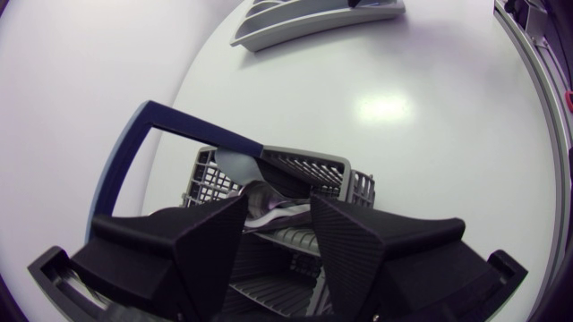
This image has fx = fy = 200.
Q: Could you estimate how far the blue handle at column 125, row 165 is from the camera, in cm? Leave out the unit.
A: 7.4
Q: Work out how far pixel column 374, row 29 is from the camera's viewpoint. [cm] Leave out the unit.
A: 27.3
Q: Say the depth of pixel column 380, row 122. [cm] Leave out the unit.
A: 22.3
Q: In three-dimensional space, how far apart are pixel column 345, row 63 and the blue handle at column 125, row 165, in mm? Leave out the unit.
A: 303
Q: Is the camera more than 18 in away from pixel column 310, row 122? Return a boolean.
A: False
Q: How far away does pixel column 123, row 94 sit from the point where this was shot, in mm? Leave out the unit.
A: 474
